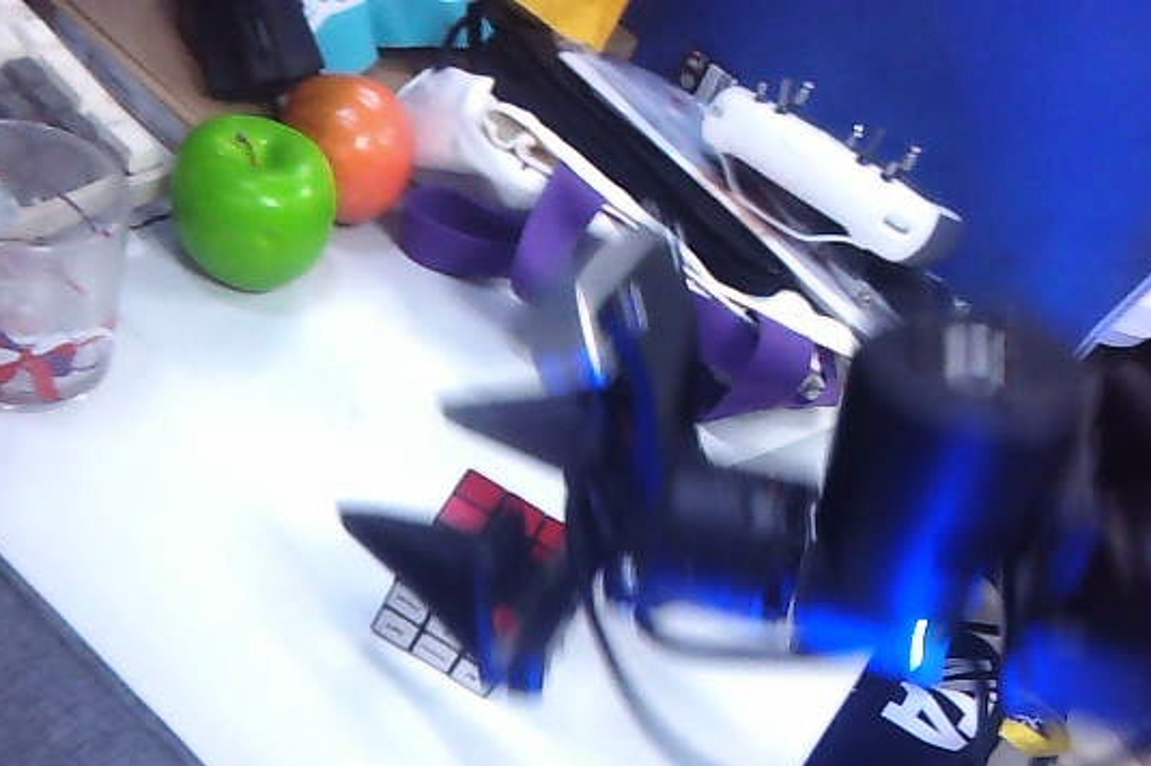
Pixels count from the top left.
<question>What's the grasp width for the green apple? Reply in plain English.</question>
<answer>Looks like 7.6 cm.</answer>
<question>What distance is the green apple from the camera at? Reply in plain English.</question>
<answer>45.8 cm, roughly.</answer>
